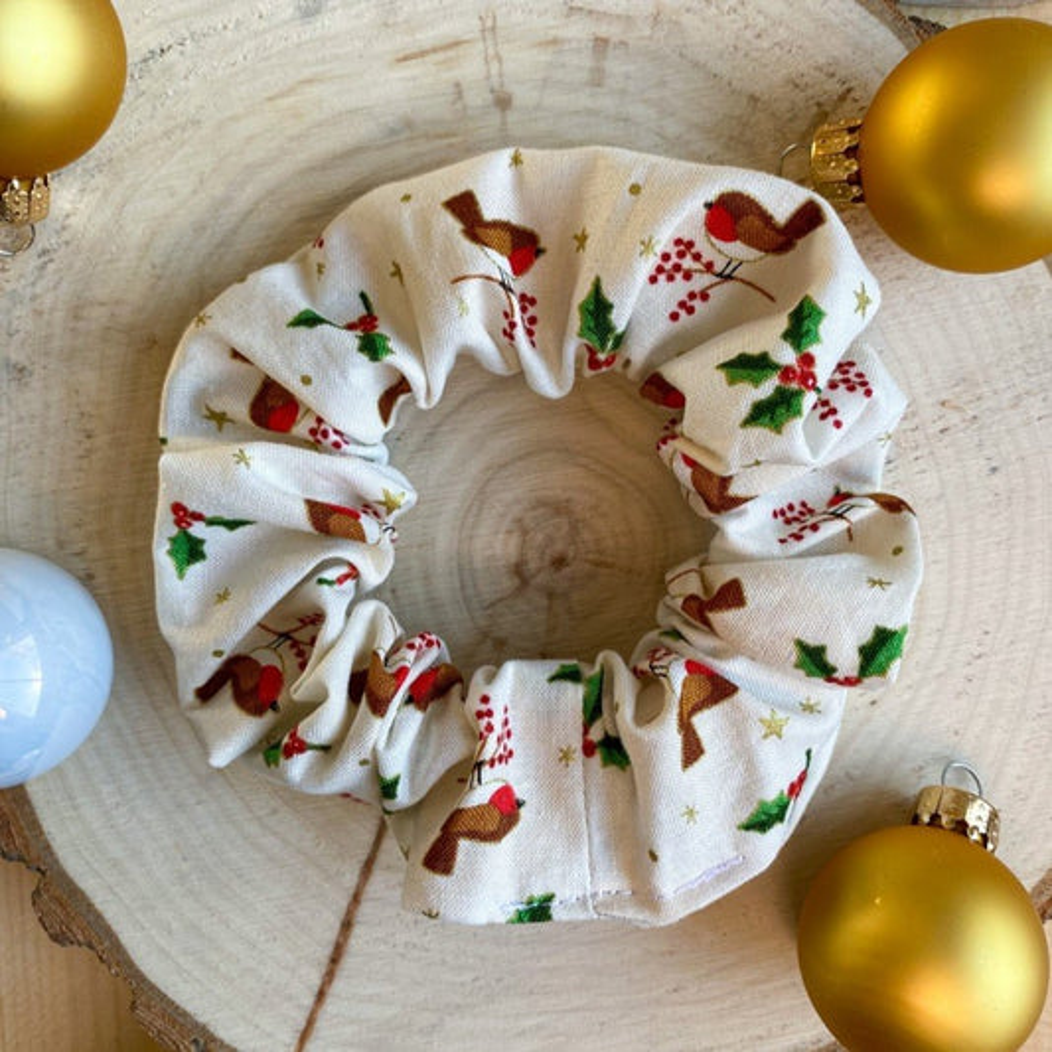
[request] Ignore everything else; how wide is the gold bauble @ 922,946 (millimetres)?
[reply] 37 millimetres.
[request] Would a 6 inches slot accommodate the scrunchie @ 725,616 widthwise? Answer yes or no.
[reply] Yes.
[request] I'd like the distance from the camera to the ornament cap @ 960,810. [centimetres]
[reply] 27.2 centimetres.
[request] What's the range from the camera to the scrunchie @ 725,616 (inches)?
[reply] 10.4 inches.
